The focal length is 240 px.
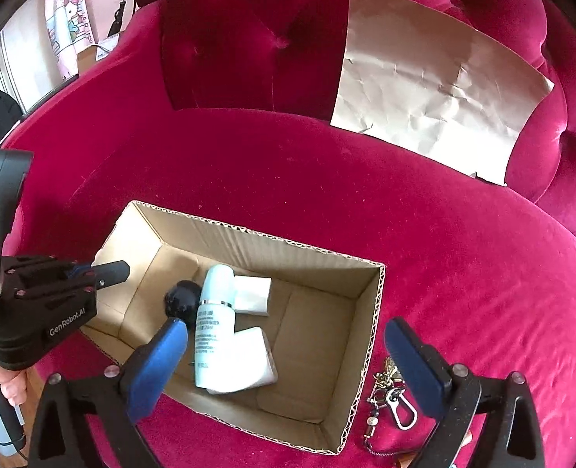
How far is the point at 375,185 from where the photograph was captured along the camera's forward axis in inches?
10.71

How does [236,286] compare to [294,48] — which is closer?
[236,286]

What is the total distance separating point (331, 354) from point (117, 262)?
19.4 cm

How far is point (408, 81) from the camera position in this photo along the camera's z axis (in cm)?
26.9

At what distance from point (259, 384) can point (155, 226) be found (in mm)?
166

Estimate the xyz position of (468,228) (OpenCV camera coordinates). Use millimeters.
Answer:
(219, -12, 234)

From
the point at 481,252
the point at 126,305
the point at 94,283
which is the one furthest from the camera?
the point at 481,252

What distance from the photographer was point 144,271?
0.213 m

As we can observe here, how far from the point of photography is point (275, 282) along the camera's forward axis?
0.207 m

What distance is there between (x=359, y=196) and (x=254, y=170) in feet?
0.432

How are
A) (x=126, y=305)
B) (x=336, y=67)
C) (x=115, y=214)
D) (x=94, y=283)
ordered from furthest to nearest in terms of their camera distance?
1. (x=336, y=67)
2. (x=115, y=214)
3. (x=126, y=305)
4. (x=94, y=283)

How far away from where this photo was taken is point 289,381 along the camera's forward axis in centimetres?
16.1

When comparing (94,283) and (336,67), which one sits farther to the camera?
(336,67)

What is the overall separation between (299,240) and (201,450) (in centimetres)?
21.6

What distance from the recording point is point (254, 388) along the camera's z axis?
0.517 ft

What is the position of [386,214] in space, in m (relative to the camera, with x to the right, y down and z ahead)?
(0.107, -0.022, 0.247)

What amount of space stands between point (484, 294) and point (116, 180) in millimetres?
521

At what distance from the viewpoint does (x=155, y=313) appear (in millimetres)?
192

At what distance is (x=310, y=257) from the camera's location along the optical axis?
0.159 metres

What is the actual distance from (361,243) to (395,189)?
0.094 m

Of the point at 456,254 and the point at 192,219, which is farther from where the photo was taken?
the point at 456,254

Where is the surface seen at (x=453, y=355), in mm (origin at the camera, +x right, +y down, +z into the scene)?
(152, 108, 162)

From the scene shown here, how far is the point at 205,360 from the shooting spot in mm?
133
